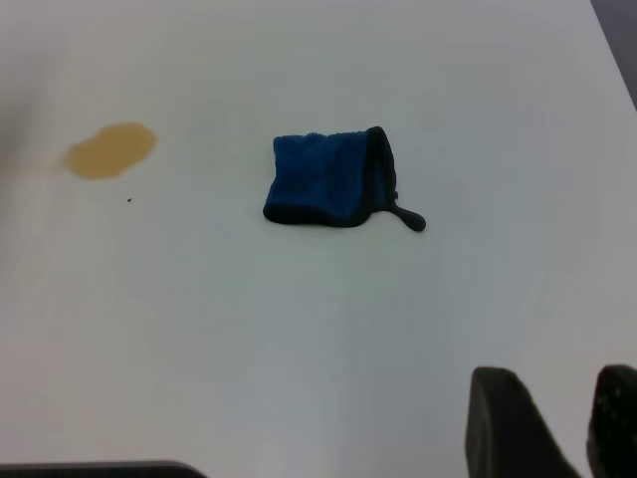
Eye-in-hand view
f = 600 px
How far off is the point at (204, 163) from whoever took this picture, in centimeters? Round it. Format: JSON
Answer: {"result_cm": 61}
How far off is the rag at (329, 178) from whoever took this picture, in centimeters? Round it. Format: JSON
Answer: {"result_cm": 58}
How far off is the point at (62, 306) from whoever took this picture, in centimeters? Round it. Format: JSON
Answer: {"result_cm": 52}
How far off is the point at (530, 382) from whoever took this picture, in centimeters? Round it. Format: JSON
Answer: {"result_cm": 48}
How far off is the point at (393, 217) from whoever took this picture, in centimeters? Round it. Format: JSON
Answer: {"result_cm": 57}
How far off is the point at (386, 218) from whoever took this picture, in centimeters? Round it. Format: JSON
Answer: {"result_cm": 57}
